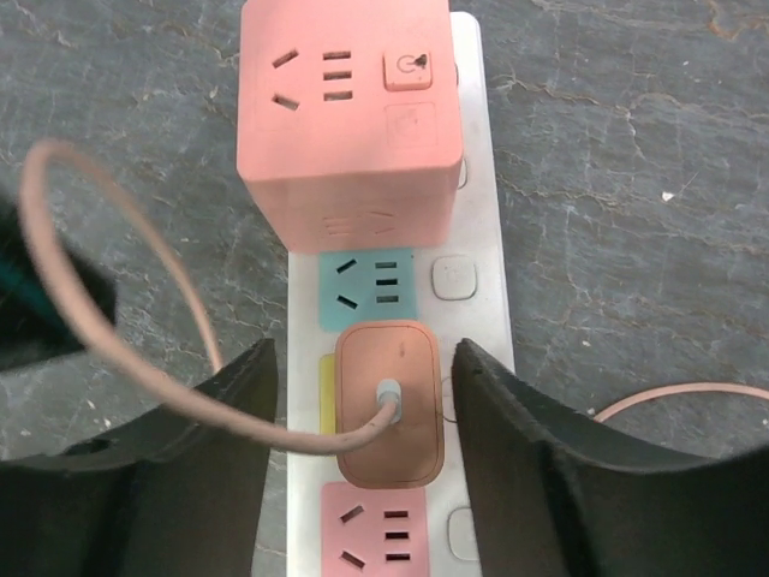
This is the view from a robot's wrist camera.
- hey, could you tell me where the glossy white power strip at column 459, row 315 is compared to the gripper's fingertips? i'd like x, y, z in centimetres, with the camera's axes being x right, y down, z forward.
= (3.3, -0.8, 3.1)
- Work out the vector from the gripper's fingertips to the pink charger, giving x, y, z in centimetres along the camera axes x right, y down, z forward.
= (-0.4, -6.4, -1.4)
